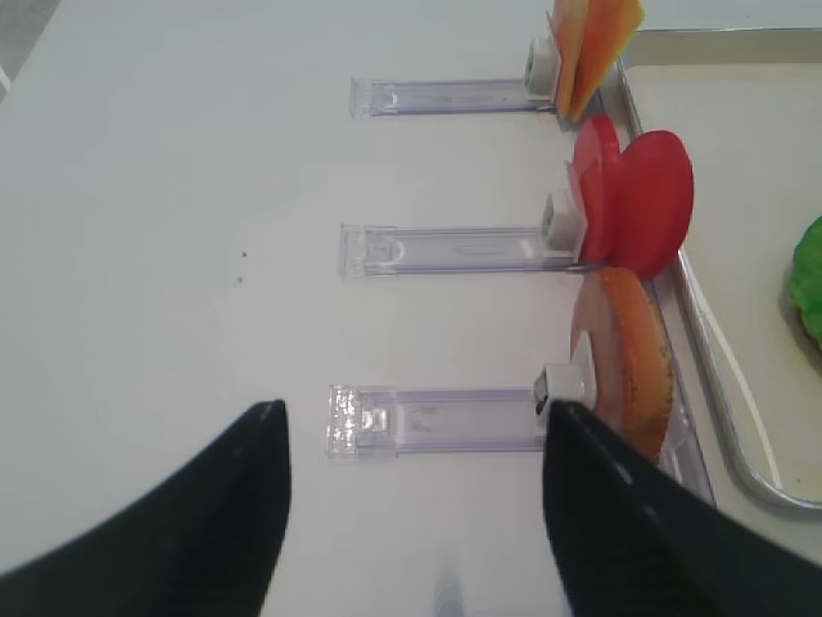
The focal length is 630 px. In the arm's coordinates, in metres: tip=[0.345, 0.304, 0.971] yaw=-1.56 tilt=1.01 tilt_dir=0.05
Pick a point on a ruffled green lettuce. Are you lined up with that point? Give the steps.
Ruffled green lettuce: pixel (800, 292)
Spot straight below the gripper: (438, 603)
Offset right in the picture ≈ 0.179 m
Offset up in the picture ≈ 0.126 m
Picture right, in the arm's axes = (cos(yaw), sin(yaw)) = (cos(-1.56), sin(-1.56)) = (0.011, -1.000)
Picture up, in the arm's axes = (-sin(yaw), cos(yaw)) = (1.000, 0.011)
Move = offset right × picture right + offset up × picture up = 0.179 × (0.011, -1.000) + 0.126 × (1.000, 0.011) = (0.128, -0.178) m
Goal = tip + move = (0.345, 0.304) + (0.128, -0.178) = (0.473, 0.126) m
Length of the move = √(0.128² + (-0.178)²) = 0.219 m
Lined up (within 0.02 m)? 0.219 ≥ 0.02, so no
